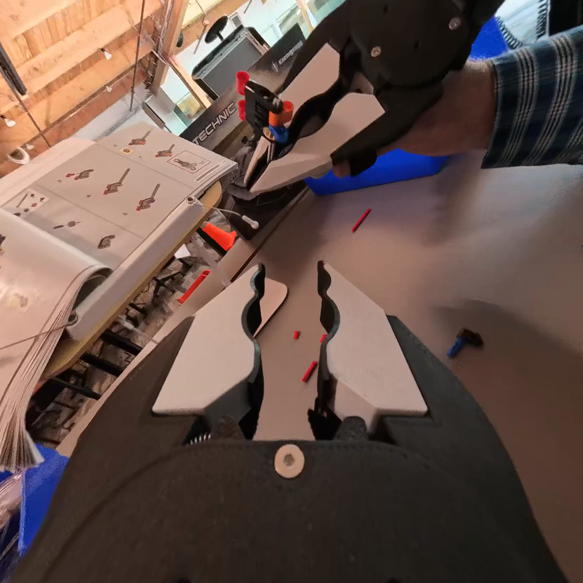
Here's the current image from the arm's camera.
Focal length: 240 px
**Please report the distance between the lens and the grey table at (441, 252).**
0.25 meters

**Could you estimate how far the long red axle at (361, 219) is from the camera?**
0.37 meters

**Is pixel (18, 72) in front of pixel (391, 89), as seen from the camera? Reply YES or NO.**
NO

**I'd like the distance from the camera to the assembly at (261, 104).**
0.14 meters

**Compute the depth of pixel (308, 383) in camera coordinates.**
0.25 meters

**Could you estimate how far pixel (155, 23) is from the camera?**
4.80 meters

